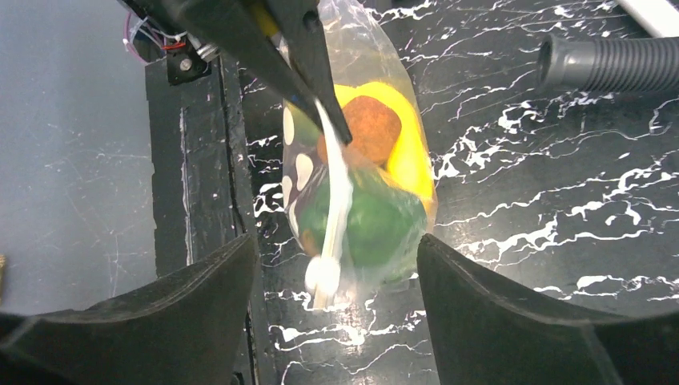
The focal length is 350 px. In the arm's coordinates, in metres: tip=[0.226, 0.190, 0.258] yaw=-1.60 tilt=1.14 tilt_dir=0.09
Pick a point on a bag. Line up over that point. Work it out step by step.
Bag: pixel (359, 237)
Going straight down, the gripper lands at: (339, 242)
Offset right in the picture: about 0.005 m
Offset up in the picture: about 0.006 m
Picture right, in the arm's axes = (cos(yaw), sin(yaw)) = (cos(-1.60), sin(-1.60)) = (-0.029, -1.000)
Picture up, in the arm's axes = (-sin(yaw), cos(yaw)) = (1.000, -0.029)
Move = offset right * picture right + offset up * picture up = 0.005 * (-0.029, -1.000) + 0.006 * (1.000, -0.029) = (0.006, -0.005) m
New position = tip + move = (0.226, 0.190) + (0.006, -0.005) = (0.232, 0.185) m
Distance to move = sqrt(0.006^2 + (-0.005)^2) = 0.008 m
Lined up before the move (within 0.02 m)? 0.008 < 0.02, so yes
